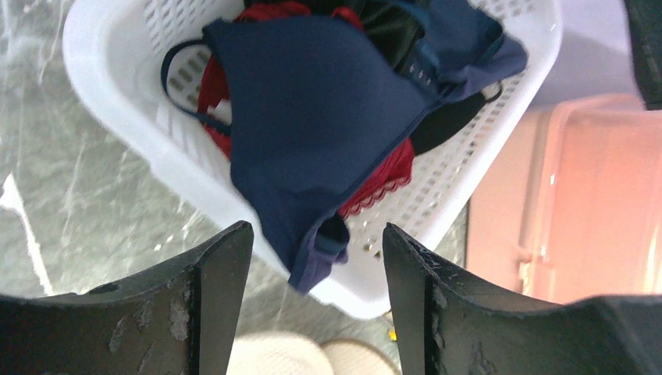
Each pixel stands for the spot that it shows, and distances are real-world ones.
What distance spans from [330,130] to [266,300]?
18.6 cm

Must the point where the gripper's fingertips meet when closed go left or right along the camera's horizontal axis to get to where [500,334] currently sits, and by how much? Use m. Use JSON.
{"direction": "right", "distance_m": 0.031}

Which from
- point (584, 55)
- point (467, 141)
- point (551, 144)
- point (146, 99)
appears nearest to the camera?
point (146, 99)

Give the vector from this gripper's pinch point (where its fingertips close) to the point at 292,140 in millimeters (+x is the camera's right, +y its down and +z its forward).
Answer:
(-18, -48, 62)

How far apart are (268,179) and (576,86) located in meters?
0.483

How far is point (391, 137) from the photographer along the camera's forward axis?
0.837 ft

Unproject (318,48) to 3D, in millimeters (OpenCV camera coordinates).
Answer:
(-8, -91, 218)

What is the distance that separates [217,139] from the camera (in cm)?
24.2

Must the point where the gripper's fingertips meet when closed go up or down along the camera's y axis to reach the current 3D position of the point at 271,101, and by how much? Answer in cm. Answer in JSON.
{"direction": "up", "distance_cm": 7.2}

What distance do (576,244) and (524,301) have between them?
37.5 cm

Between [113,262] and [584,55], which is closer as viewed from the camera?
[113,262]

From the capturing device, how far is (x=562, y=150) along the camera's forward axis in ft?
1.170

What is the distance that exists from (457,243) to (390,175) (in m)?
0.252

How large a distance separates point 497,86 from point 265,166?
0.847ft

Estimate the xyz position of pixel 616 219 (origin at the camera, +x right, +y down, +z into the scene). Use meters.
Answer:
(0.283, 0.029, 0.329)

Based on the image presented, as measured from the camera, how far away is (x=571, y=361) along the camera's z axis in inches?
1.50

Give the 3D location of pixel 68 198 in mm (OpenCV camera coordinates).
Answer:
(-174, 6, 221)

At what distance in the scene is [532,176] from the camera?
0.383 meters

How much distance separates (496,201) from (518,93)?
156mm

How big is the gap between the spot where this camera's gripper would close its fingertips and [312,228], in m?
0.049

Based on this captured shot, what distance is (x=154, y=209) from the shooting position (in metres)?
0.252

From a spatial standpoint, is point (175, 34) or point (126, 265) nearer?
point (175, 34)

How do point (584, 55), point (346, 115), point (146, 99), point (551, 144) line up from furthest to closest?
point (584, 55), point (551, 144), point (346, 115), point (146, 99)

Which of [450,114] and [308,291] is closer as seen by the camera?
[308,291]

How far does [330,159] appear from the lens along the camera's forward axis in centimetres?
22.5

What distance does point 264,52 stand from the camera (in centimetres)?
21.2

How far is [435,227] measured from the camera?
0.928 feet
